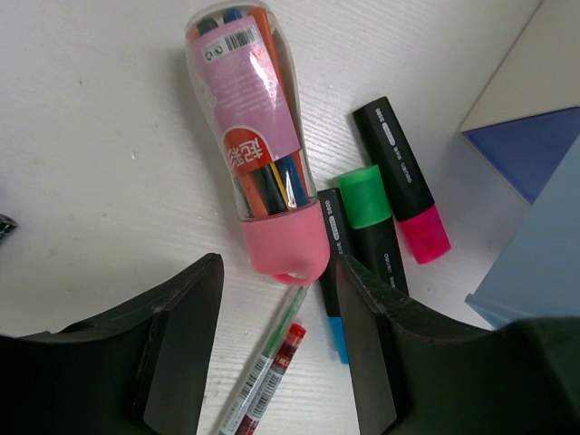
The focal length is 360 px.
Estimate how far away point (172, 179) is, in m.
0.187
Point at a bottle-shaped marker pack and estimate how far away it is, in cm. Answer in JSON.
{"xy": [240, 67], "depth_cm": 15.2}
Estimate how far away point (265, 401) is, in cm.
20.5
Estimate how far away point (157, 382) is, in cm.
7.9
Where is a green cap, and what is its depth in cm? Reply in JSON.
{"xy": [365, 199], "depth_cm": 20.5}
